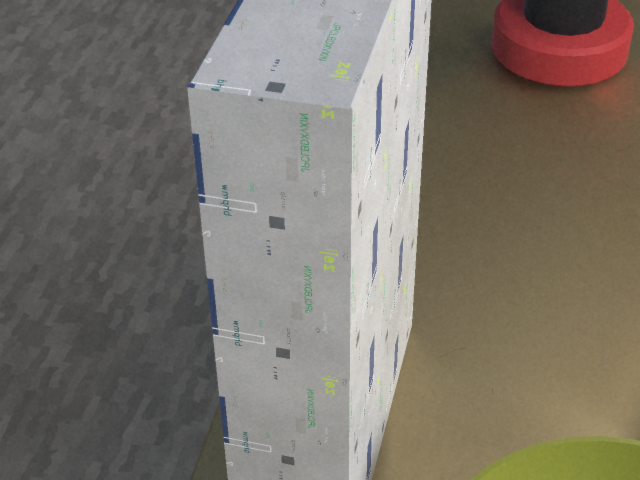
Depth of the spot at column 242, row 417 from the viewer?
approximately 53.3 cm

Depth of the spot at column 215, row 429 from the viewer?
approximately 66.8 cm

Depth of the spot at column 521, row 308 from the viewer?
approximately 73.8 cm

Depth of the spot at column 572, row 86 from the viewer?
approximately 92.0 cm

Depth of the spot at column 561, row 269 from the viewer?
approximately 76.4 cm

